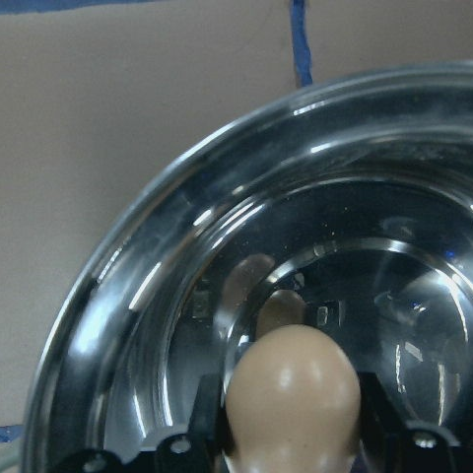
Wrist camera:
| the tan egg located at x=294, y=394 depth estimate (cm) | 12.8 |
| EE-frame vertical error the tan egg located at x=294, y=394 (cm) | 1.7 up |
